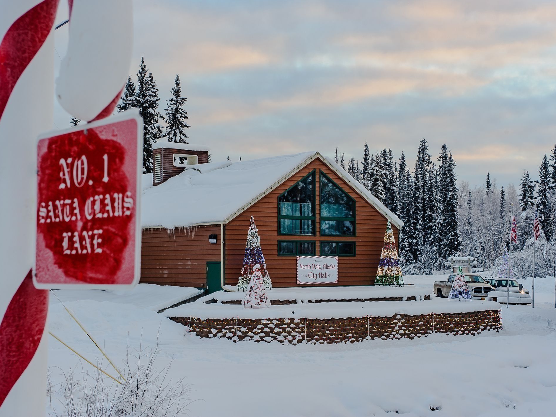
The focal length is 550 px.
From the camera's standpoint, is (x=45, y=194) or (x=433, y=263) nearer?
(x=45, y=194)

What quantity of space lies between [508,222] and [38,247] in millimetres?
79261

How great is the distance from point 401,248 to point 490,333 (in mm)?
40770

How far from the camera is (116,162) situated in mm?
1788

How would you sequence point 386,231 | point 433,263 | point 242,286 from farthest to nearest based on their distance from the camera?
1. point 433,263
2. point 386,231
3. point 242,286

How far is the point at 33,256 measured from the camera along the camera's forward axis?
6.67 feet

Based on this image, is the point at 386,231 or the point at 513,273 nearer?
the point at 386,231

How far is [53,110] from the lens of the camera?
2.16 m

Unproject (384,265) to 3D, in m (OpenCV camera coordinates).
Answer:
(4.20, 2.27, 21.95)

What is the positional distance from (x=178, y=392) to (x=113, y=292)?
605 inches

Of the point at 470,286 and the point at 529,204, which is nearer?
the point at 470,286

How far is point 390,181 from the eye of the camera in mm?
62295

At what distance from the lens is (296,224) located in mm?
21421

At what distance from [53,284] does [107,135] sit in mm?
555

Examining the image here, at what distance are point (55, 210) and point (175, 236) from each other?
19.6 m

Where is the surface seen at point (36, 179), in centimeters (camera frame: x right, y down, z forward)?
(-89, -11, 204)

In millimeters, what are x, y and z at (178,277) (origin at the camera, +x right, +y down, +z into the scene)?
(-3795, 2642, 21130)

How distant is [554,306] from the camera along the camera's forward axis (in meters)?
26.5

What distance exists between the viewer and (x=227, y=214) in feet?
63.2

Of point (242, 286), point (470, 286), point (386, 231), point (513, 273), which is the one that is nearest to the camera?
point (242, 286)

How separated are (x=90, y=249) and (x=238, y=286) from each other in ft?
56.9

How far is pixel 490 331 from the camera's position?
1860 cm

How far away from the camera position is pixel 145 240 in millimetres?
23101
